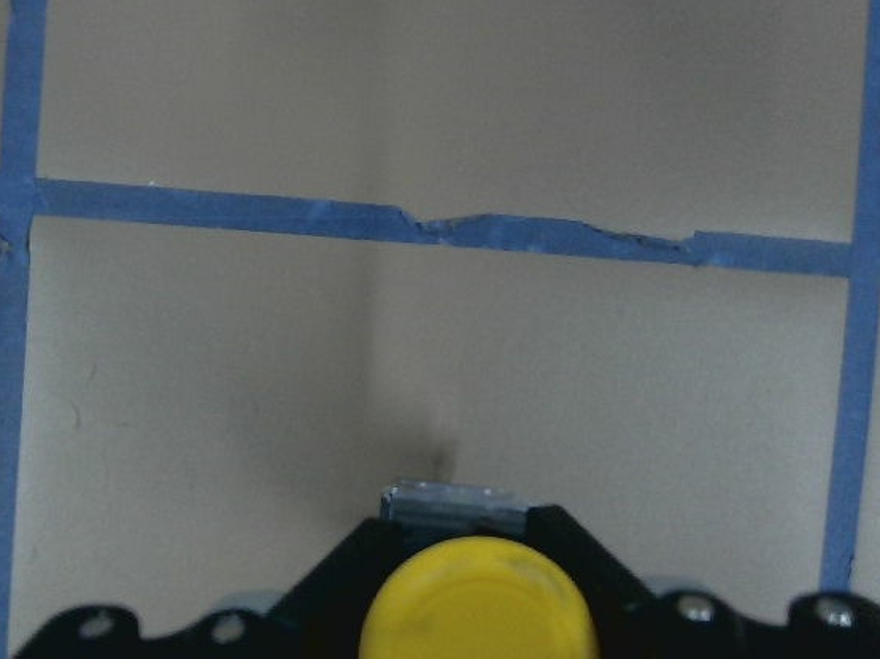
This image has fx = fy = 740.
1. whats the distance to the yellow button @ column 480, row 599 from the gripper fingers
~40 mm
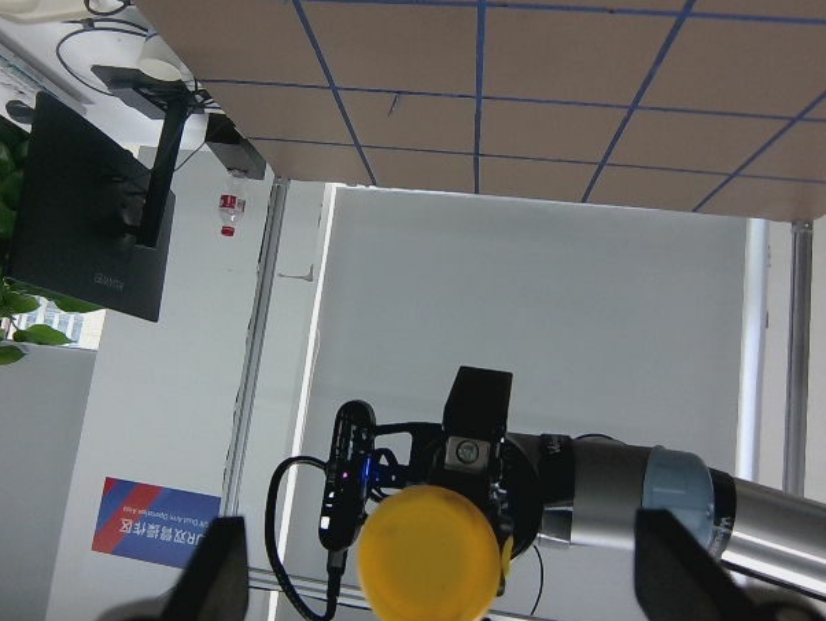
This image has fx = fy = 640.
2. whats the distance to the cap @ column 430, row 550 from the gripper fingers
~117 mm
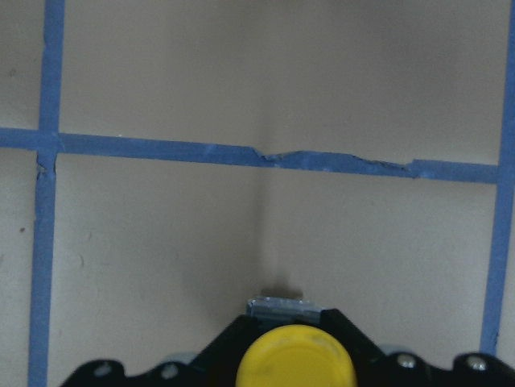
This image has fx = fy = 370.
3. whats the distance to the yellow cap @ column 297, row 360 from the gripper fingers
~40 mm
